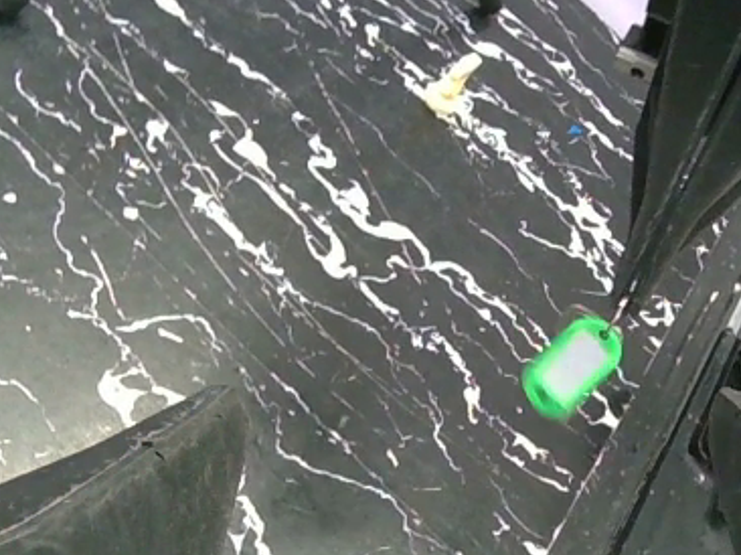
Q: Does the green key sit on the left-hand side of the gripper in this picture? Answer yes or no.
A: No.
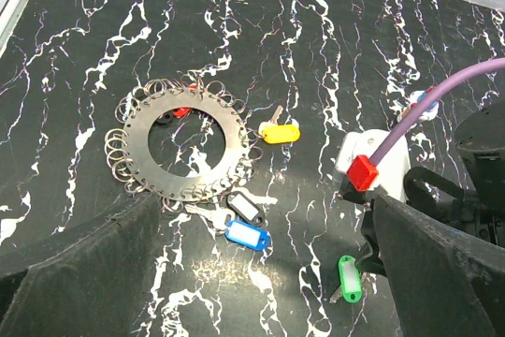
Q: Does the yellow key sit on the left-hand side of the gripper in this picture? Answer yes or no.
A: No.
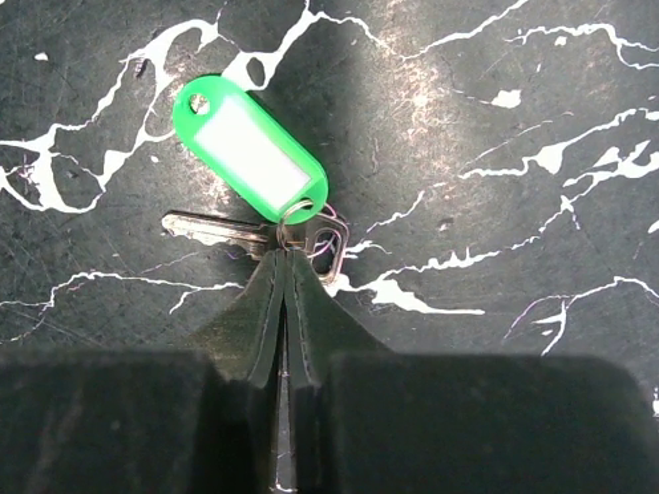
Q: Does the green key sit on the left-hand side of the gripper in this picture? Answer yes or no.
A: Yes.
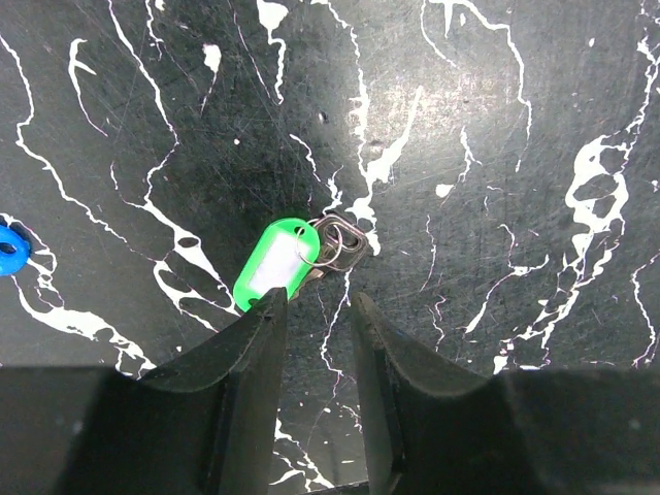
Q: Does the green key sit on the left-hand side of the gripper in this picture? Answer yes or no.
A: Yes.
